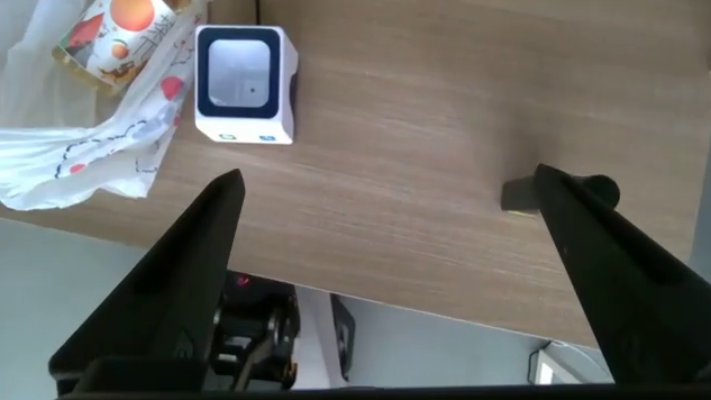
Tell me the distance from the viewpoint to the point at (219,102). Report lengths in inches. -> 14.7
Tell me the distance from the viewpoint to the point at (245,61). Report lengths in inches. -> 14.4
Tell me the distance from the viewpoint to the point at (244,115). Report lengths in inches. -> 14.6
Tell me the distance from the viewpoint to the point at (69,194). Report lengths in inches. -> 14.5
